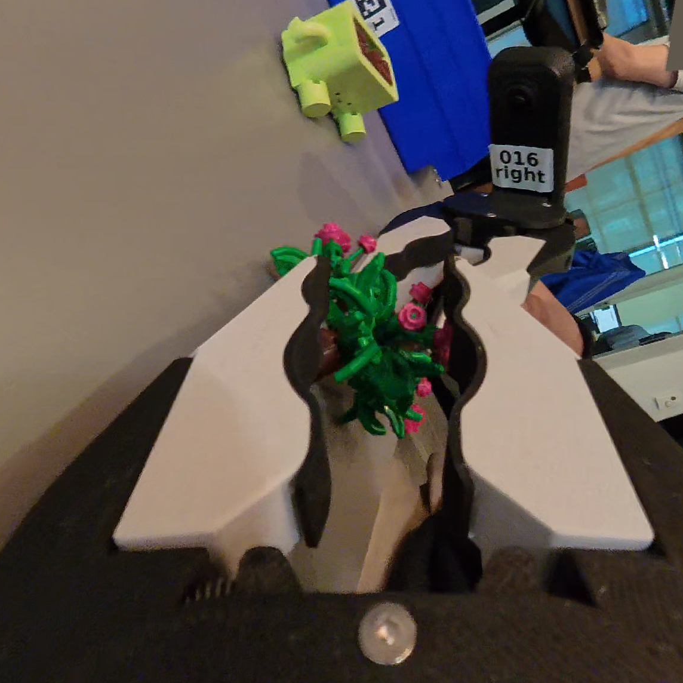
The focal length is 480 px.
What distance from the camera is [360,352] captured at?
0.141 meters

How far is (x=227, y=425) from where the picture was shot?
83 mm

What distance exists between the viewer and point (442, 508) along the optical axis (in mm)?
328

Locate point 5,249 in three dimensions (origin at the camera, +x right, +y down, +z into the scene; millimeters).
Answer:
(-66, -19, 104)

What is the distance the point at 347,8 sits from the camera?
23.7 cm

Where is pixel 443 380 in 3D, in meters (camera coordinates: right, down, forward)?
(0.092, 0.032, 0.404)

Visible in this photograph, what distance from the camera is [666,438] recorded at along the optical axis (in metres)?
0.073

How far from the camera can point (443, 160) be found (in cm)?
40.5

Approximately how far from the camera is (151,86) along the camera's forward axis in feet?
0.516

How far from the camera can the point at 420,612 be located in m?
0.054

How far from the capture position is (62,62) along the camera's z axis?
0.424ft
